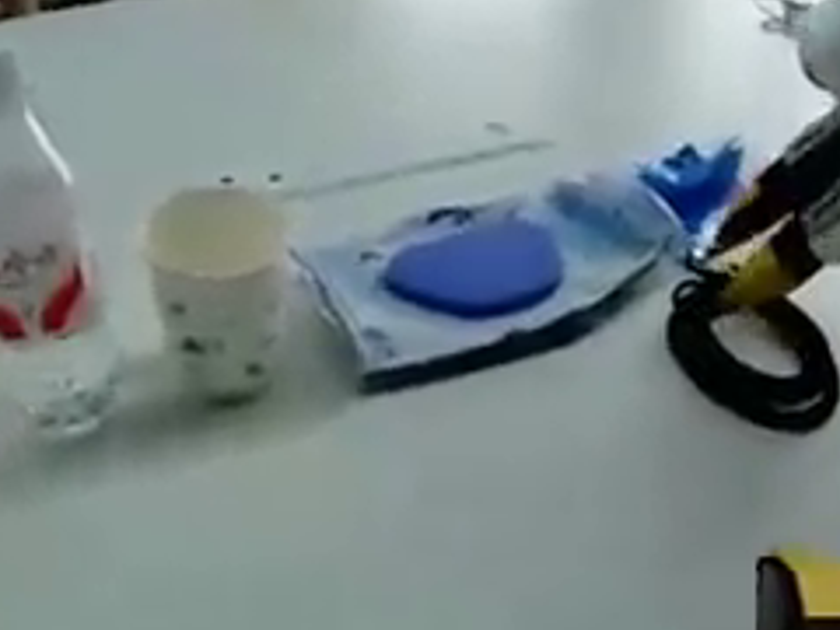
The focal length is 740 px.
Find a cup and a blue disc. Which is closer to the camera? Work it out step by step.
Cup: at (215, 236), depth ≈ 34.0 cm
Blue disc: at (502, 267), depth ≈ 41.0 cm
Depths: 34.0 < 41.0
Answer: cup
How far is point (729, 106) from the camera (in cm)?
66.6
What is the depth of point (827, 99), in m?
0.717
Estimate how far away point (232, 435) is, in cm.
32.4
